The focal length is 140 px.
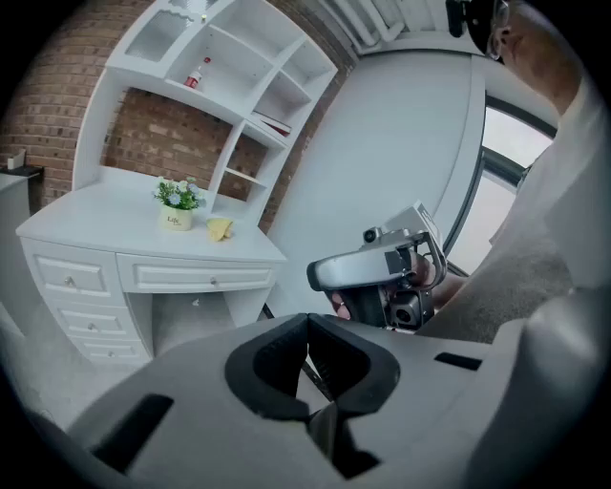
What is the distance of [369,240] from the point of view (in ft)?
0.629

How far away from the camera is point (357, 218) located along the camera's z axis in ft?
2.694

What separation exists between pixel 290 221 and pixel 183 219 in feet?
2.675

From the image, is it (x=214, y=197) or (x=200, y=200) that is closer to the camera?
(x=200, y=200)

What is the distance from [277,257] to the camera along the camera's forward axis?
24.83 inches

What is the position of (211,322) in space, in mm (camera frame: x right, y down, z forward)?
(-729, 605, 905)

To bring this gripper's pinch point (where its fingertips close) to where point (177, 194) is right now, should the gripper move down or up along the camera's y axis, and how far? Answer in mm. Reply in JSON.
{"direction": "up", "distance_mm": 209}

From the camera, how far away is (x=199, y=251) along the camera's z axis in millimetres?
394

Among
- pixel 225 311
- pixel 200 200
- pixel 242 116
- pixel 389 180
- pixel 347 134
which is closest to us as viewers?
pixel 200 200

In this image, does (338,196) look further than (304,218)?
No

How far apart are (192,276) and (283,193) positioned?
3.313 ft

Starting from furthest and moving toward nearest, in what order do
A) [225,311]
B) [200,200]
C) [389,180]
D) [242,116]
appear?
[225,311]
[389,180]
[242,116]
[200,200]

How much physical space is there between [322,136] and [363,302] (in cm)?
130.8

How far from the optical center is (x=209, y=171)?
774 millimetres

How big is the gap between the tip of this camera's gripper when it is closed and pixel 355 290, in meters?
0.055

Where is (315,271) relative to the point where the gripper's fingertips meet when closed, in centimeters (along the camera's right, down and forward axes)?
(-0.1, -3.1, 0.1)

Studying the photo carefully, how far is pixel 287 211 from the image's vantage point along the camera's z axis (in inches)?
47.23

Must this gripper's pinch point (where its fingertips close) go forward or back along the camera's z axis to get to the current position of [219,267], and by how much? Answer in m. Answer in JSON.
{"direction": "forward", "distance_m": 0.344}

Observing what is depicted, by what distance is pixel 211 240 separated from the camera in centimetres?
48.6

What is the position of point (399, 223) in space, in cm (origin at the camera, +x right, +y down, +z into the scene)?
(11.4, -2.5, 15.9)

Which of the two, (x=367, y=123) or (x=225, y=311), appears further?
(x=225, y=311)

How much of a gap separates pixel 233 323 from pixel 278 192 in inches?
45.64

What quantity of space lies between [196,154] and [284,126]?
0.563 meters

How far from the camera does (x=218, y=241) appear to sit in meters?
0.503

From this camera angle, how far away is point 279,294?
46.41 inches

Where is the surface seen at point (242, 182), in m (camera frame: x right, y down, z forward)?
(-0.465, -0.444, 0.958)

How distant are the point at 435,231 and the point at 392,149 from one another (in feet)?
2.780
